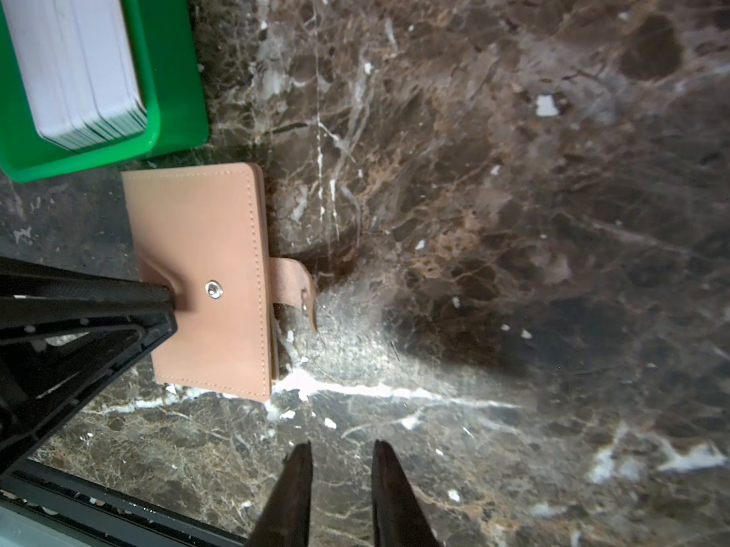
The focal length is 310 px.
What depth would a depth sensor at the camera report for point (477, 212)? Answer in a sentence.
Relative to the camera, point (477, 212) sits at a depth of 12.7cm.
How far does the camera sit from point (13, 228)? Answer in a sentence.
From where the picture was taken, point (13, 228) is about 18.7cm away.
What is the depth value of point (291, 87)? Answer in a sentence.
From where the picture was taken, point (291, 87) is about 13.3cm away.
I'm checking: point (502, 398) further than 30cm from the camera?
No
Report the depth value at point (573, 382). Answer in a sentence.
From where the picture was taken, point (573, 382) is about 13.0cm away.
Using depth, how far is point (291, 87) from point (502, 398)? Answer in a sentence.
A string stretched from point (291, 87) to point (502, 398) would measure 15.5cm.
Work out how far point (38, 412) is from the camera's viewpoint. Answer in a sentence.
The camera is separated from point (38, 412) by 10.2cm.
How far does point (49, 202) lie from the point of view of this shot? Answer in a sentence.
The z-distance from the camera to point (49, 202) is 17.5cm.
